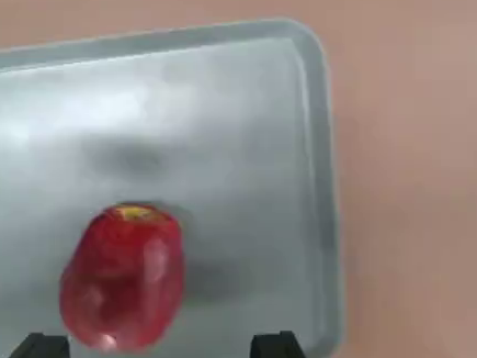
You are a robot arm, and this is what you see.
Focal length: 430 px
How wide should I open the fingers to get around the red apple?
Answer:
about 71 mm
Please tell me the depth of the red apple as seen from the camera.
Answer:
about 238 mm
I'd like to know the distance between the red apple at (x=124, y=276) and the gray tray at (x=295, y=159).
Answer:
about 145 mm
